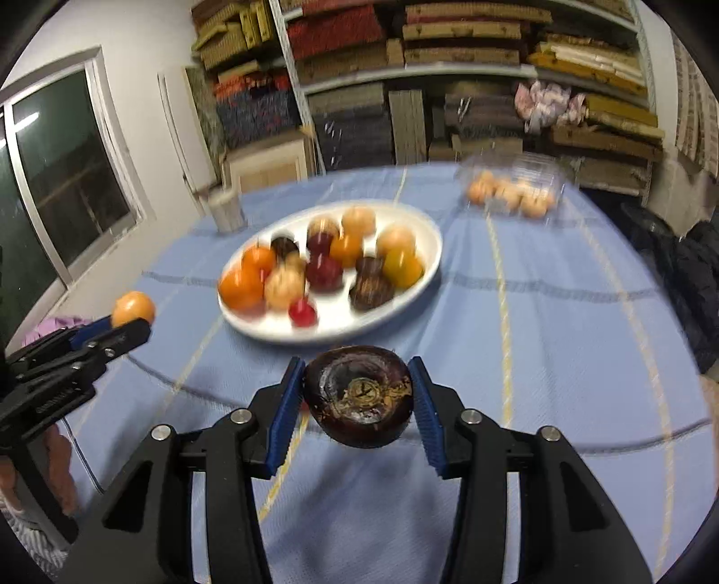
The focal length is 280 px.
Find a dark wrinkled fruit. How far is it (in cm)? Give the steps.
Position in the image: (358, 390)
Opposite edges: (305, 401), (412, 393)
Size in the image = √((412 − 305)² + (401 − 393)²) = 107 px
Real size ≈ 4.2 cm
Distance from the camera = focal length × real size ÷ size in the image = 280 × 4.2 ÷ 107 = 11.0 cm
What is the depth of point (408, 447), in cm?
16.4
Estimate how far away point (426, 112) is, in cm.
110.3
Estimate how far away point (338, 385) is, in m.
0.102
